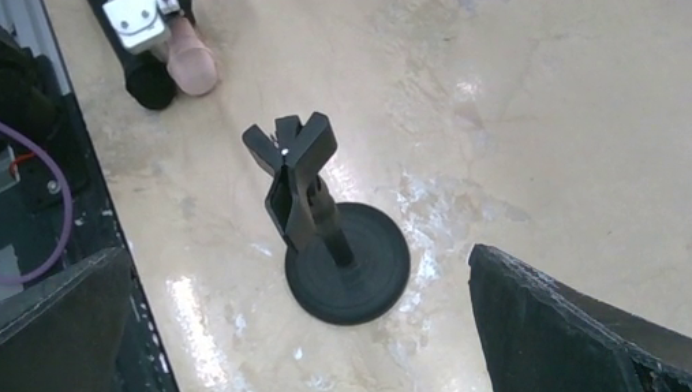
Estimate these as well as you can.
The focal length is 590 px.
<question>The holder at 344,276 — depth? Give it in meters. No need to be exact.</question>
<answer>0.52 m</answer>
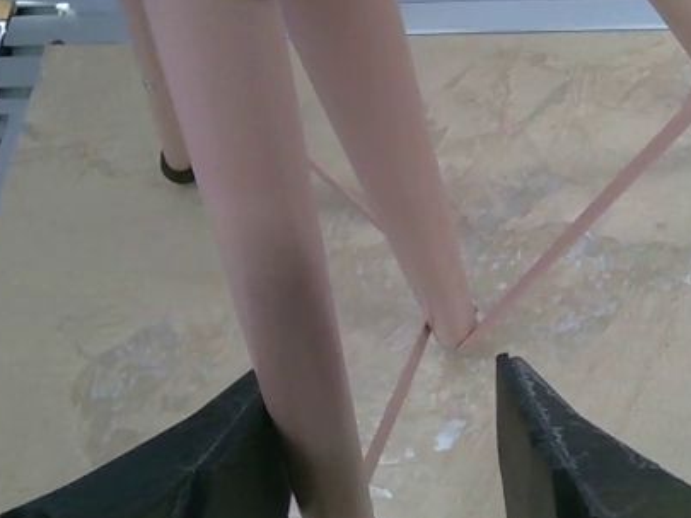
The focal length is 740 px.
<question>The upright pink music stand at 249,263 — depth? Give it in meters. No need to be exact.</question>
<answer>0.09 m</answer>
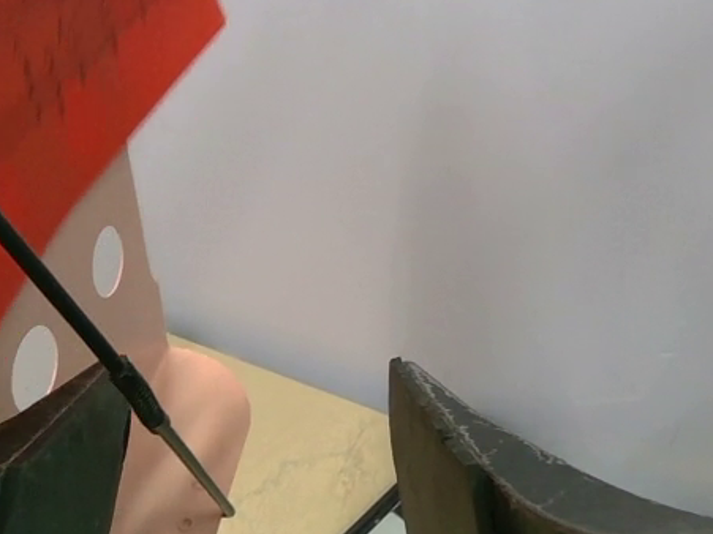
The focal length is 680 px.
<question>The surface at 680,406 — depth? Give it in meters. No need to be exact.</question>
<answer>0.65 m</answer>
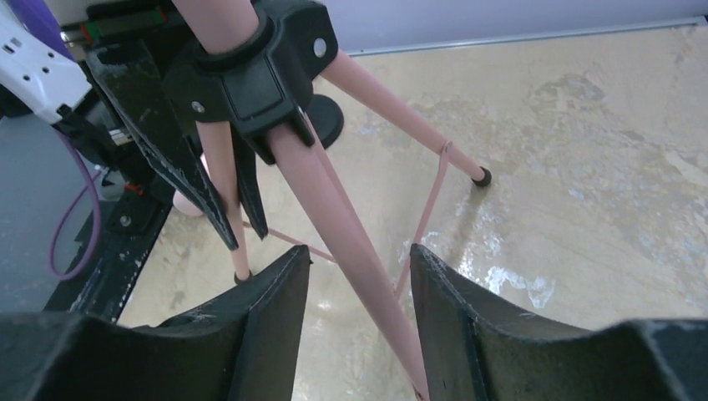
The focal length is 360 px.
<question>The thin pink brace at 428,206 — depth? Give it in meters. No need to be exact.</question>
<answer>0.40 m</answer>
